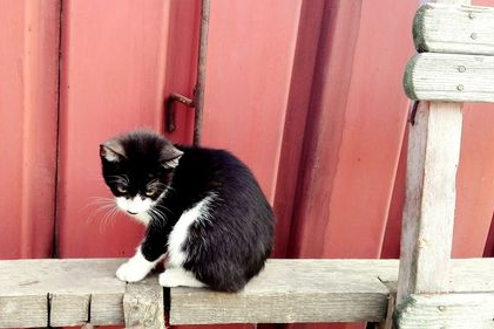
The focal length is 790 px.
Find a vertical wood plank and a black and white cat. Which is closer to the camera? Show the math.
Vertical wood plank: pixel (430, 200), depth ≈ 94.8 cm
Black and white cat: pixel (189, 212), depth ≈ 105.7 cm
Comparison: 94.8 < 105.7
Closer: vertical wood plank
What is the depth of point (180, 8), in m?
1.096
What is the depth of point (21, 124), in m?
1.074
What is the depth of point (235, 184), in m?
1.052
